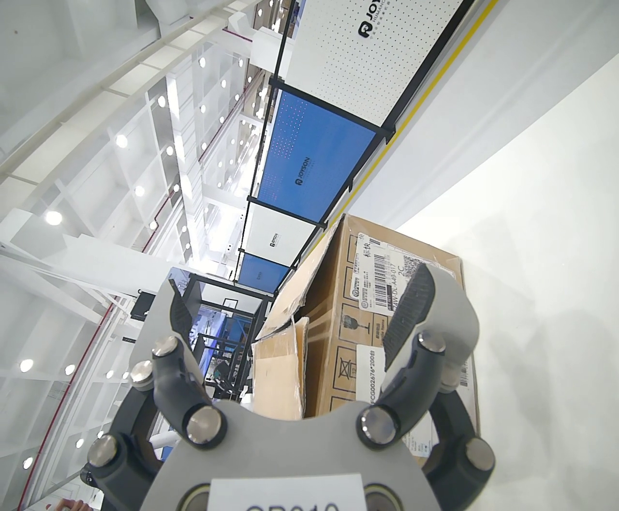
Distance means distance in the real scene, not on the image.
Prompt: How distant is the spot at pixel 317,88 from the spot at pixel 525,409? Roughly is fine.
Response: In the real scene, the spot at pixel 525,409 and the spot at pixel 317,88 are separated by 233 cm, point to point.

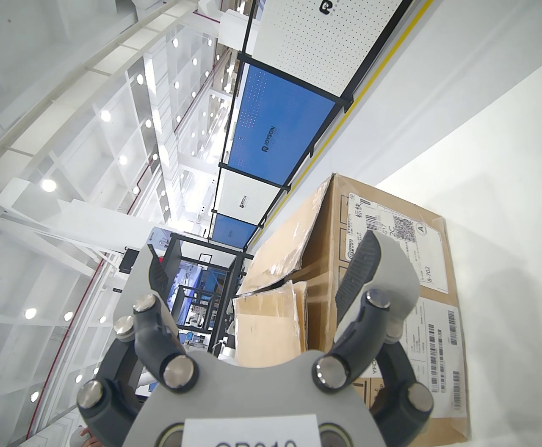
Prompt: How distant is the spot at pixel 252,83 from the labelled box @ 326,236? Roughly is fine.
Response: In the real scene, the labelled box @ 326,236 and the spot at pixel 252,83 are separated by 233 cm, point to point.

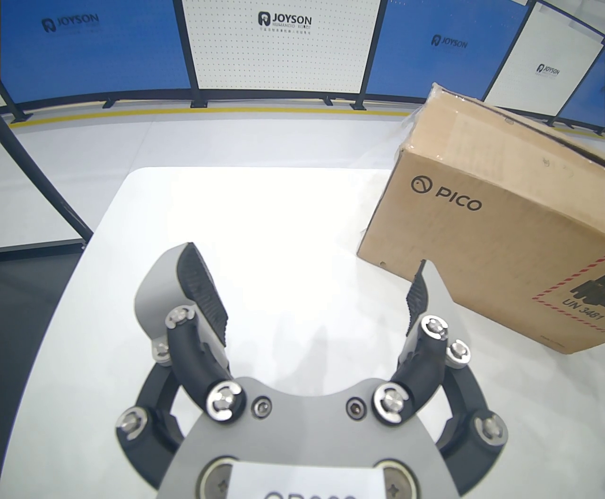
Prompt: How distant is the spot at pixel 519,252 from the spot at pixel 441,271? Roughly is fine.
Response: In the real scene, the spot at pixel 441,271 and the spot at pixel 519,252 are separated by 8 cm, point to point.

